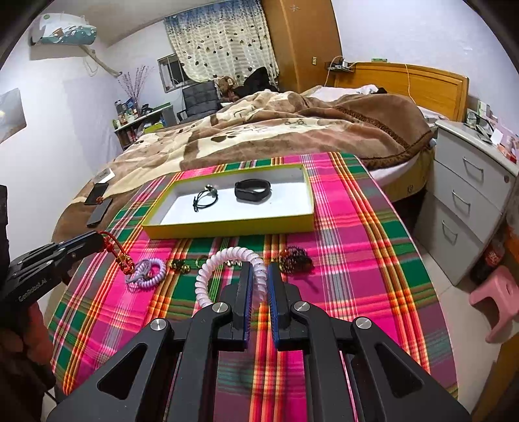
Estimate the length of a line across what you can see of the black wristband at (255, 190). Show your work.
True span ≈ 6.3 cm
Endpoints: (234, 190), (270, 190)
Apparent span = 270 - 234 = 36 px
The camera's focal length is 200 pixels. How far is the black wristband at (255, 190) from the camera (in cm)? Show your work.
Distance = focal length × true span / apparent span = 200 × 6.3 / 36 = 35.0 cm
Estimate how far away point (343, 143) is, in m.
0.616
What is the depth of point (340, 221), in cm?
27.5
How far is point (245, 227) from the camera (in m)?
0.276
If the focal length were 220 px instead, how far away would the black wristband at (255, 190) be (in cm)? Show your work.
Distance = focal length × true span / apparent span = 220 × 6.3 / 36 = 38.5 cm
